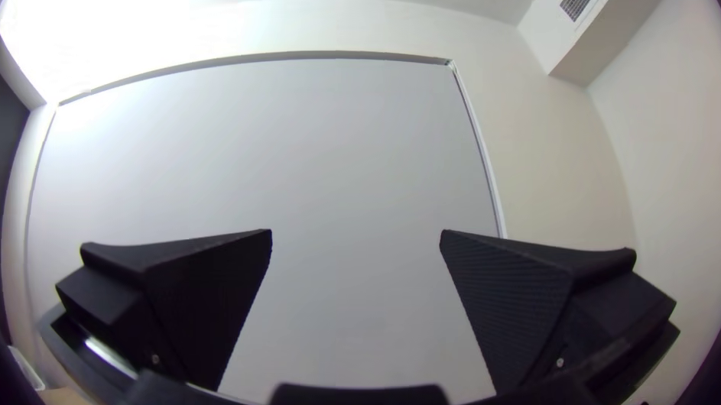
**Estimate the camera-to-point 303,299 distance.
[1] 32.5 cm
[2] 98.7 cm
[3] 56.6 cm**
3

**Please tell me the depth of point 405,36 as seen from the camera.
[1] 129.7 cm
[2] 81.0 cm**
2

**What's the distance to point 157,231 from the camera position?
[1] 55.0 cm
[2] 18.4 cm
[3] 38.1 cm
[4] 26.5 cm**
1

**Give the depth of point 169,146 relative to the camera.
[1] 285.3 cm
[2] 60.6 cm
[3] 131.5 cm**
2

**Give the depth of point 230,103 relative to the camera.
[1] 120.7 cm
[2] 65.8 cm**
2

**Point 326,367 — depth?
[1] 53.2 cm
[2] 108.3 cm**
1

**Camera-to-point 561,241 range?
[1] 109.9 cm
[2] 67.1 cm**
2

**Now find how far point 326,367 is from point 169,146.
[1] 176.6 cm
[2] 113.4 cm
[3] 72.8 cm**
3

